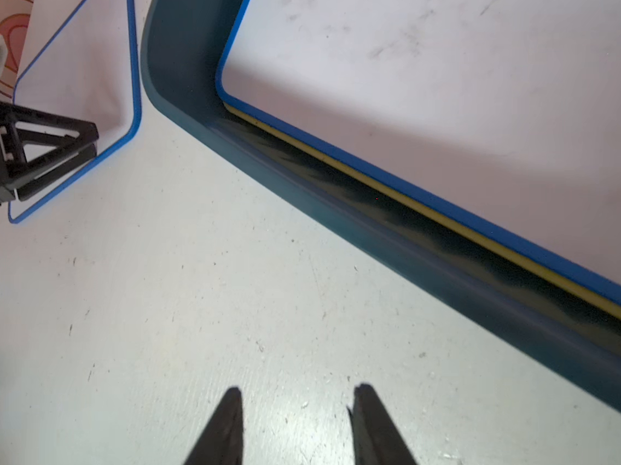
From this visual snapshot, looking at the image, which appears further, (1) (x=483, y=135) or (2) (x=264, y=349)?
(2) (x=264, y=349)

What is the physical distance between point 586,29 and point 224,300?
24.2cm

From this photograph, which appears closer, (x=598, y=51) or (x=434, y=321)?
(x=598, y=51)

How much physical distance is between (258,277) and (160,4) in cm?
17.2

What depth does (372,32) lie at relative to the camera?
0.180 meters

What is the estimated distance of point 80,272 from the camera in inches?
14.99

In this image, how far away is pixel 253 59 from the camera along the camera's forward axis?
0.226 meters

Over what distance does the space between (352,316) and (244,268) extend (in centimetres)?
8.7

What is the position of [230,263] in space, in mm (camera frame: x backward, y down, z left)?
(-268, 20, 59)

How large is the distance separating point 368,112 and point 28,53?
23.73 inches

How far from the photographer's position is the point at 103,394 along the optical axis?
13.34 inches

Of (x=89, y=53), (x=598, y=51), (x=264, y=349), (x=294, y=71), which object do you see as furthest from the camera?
(x=89, y=53)

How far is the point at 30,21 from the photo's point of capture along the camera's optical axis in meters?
0.537

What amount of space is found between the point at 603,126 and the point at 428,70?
0.226 ft

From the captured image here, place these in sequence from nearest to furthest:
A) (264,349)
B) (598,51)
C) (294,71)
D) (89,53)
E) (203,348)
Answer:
1. (598,51)
2. (294,71)
3. (264,349)
4. (203,348)
5. (89,53)

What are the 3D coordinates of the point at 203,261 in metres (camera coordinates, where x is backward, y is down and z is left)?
(-0.283, 0.020, 0.082)

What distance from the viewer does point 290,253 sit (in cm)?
24.1

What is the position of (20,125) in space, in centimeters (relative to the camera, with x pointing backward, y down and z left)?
(-41.2, -11.7, 33.8)

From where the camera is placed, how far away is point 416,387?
194 millimetres

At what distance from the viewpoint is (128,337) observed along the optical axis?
1.070ft

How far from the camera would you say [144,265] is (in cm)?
32.3

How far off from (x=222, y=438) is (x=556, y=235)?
5.04 inches
